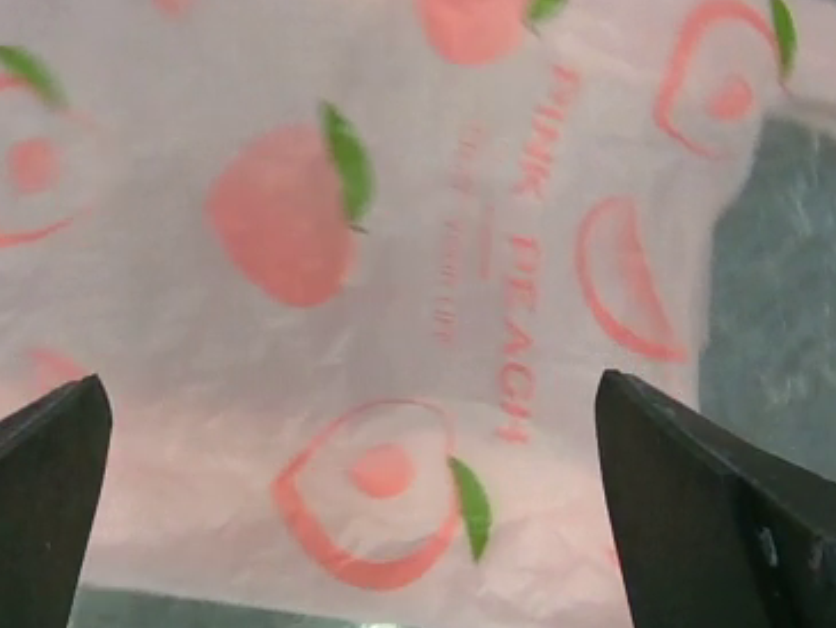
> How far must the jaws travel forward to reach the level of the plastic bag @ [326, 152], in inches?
Approx. 7.4in.
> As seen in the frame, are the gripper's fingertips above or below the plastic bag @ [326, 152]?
Below.
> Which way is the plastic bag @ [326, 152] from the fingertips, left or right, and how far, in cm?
Left by 1.2cm.
